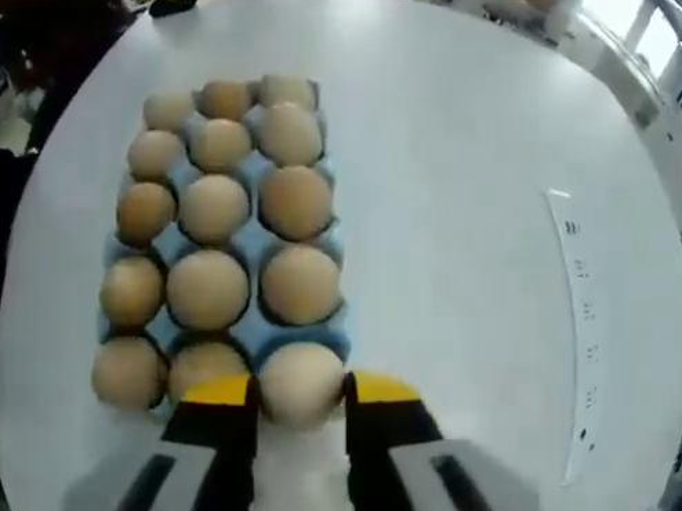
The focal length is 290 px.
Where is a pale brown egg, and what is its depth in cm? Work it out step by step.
Pixel: (296, 194)
Edge pixels: (260, 203), (332, 203)
Apparent size = 332 - 260 = 72 px
Actual size: about 3.8 cm
Distance from the camera = focal length * actual size / apparent size = 290 * 3.8 / 72 = 15.3 cm
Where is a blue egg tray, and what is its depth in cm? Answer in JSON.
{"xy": [260, 333], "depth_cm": 13.4}
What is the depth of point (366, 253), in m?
0.18
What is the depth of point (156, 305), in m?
0.14
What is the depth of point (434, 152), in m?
0.22
